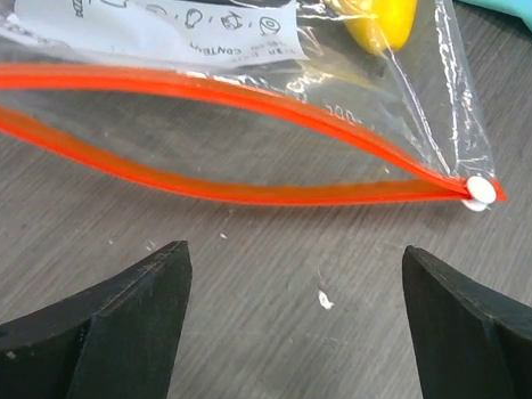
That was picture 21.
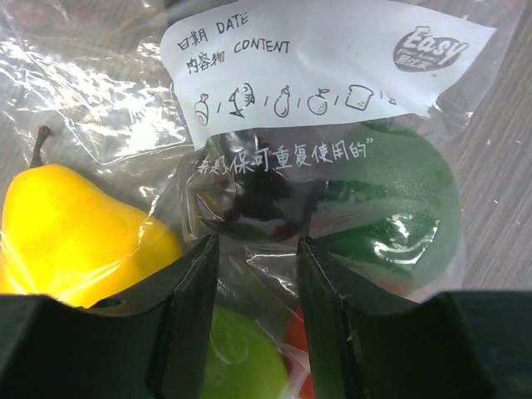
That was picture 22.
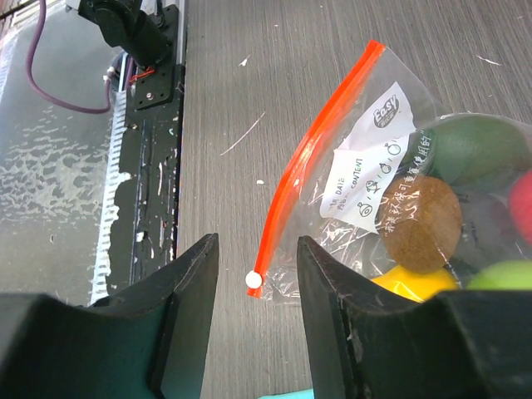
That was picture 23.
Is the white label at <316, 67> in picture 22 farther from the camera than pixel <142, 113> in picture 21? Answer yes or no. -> no
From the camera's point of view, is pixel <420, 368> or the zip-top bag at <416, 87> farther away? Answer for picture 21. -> the zip-top bag at <416, 87>
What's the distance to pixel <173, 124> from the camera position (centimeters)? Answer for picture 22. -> 17.1 cm
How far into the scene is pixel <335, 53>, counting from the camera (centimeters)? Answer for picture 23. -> 40.7 cm
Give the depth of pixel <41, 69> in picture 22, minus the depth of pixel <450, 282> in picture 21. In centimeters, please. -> 5.0 cm
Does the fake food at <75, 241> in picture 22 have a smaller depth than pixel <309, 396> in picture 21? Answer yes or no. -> yes
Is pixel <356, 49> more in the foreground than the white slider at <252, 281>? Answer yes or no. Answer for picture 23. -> no
